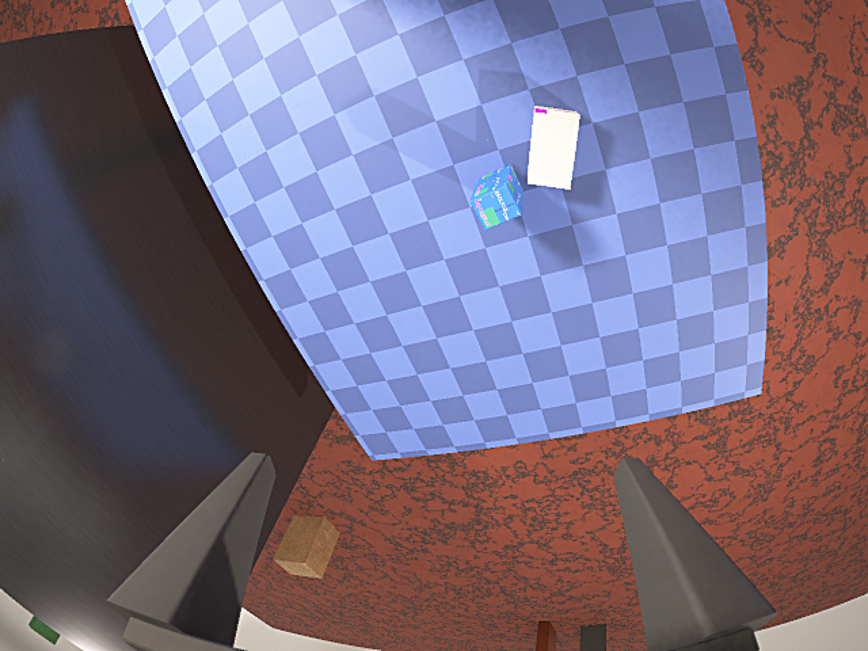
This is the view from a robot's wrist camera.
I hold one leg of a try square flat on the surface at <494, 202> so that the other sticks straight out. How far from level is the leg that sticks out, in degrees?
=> 90 deg
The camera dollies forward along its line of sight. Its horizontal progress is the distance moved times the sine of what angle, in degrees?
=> 35 deg
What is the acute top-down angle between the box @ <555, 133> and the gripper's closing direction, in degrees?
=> 88 deg
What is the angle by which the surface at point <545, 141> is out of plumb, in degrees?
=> 90 deg
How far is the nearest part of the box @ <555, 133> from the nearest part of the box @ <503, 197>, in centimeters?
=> 0.9 cm
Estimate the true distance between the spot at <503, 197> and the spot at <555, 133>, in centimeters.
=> 7.4 cm
